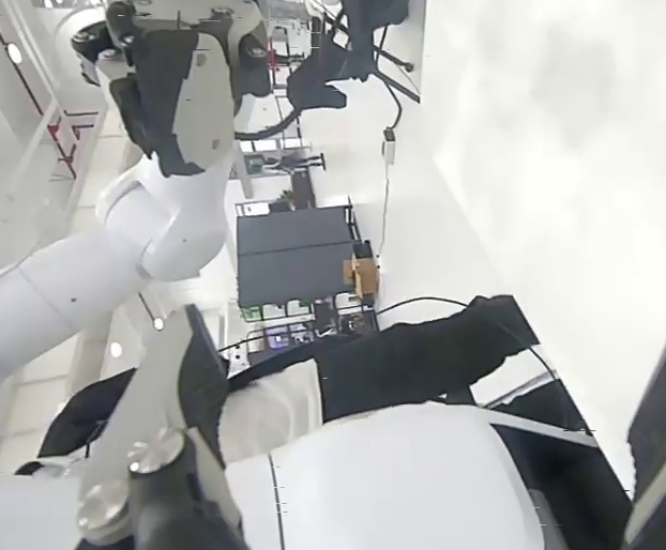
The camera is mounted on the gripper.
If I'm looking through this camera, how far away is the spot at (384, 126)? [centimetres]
393

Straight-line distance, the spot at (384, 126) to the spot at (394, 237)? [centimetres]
95

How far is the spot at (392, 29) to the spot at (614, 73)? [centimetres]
331

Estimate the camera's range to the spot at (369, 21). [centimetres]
251

